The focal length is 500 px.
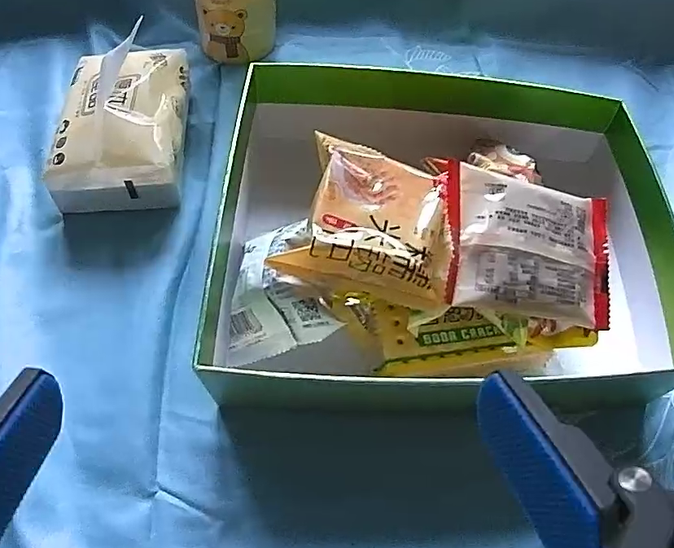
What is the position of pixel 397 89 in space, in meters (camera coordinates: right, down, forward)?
(0.042, -0.120, 0.312)

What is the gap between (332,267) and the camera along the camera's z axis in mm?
228

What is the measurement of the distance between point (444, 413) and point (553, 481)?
0.178m

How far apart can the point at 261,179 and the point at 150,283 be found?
0.342ft

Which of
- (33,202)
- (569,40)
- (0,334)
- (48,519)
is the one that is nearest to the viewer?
(48,519)

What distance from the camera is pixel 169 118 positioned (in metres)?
0.303

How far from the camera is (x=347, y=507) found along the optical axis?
24.0 cm

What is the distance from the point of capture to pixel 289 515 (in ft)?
0.775

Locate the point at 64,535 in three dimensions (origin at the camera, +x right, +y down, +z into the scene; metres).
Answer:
(-0.138, 0.143, 0.210)

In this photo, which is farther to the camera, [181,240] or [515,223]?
[181,240]

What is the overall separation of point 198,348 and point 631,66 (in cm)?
50.6

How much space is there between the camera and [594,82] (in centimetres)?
41.6

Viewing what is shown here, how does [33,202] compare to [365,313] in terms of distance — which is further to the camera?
[33,202]

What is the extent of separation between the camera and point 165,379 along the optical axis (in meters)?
0.266

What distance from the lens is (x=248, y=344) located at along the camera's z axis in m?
0.256

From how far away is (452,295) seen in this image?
0.218 metres

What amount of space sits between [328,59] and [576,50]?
0.866 feet

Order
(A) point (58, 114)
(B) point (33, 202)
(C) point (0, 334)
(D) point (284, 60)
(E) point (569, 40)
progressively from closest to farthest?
(C) point (0, 334)
(B) point (33, 202)
(A) point (58, 114)
(D) point (284, 60)
(E) point (569, 40)

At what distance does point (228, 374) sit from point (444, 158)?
0.780ft

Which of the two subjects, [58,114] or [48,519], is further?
[58,114]

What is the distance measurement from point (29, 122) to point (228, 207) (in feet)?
0.774

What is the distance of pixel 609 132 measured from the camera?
1.067ft

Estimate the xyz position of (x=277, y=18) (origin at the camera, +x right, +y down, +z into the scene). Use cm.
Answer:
(-5.2, -24.2, 42.8)
